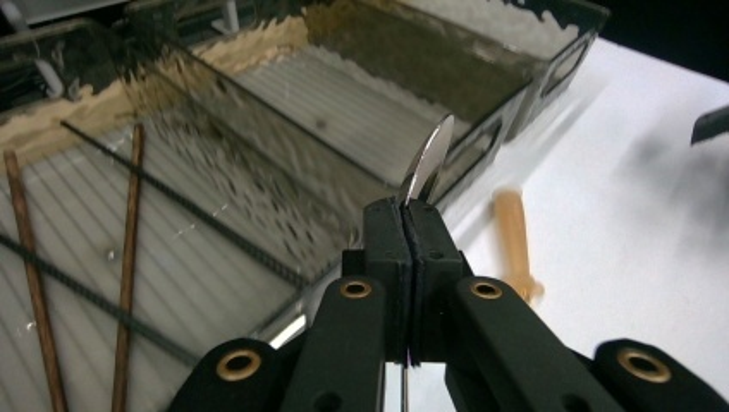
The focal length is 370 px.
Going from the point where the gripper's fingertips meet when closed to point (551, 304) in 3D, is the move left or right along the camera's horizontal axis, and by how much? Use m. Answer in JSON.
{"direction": "right", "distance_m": 0.105}

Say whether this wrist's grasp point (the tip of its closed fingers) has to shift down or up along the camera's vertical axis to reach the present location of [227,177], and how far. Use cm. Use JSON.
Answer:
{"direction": "up", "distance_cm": 2.5}

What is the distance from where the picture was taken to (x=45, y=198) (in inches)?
9.59

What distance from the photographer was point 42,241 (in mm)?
223

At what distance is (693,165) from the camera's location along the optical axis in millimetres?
330

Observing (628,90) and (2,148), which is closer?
(2,148)

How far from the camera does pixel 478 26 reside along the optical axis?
43.1cm

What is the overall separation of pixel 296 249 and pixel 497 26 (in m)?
0.356

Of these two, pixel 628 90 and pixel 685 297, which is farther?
pixel 628 90

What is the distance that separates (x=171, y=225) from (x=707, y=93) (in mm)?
552

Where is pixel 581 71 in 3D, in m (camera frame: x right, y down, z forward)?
(0.246, -0.153, 0.419)

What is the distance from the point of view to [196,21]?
31.4 cm

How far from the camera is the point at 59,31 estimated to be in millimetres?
245

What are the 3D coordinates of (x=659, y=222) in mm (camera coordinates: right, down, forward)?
(225, 13, 282)

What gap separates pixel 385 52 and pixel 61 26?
0.239 m

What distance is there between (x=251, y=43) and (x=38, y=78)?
17.5 cm

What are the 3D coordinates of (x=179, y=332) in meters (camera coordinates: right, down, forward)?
(-0.098, 0.067, 0.196)

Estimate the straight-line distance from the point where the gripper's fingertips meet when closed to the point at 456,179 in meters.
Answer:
0.144

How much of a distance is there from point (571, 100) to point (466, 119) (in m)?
0.139

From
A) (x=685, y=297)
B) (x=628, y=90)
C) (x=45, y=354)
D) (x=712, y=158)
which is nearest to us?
(x=45, y=354)

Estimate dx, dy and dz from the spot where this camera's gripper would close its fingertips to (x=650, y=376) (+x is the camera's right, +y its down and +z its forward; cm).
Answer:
(3.1, 1.7, -6.1)

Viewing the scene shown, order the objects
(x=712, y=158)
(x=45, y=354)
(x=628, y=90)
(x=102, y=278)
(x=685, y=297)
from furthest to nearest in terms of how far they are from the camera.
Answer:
(x=628, y=90), (x=712, y=158), (x=685, y=297), (x=102, y=278), (x=45, y=354)

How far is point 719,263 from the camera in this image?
0.261 metres

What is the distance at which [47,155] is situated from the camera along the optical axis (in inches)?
10.55

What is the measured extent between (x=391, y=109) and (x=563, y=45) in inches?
8.03

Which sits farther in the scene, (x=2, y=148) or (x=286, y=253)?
(x=2, y=148)

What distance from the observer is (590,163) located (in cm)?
31.9
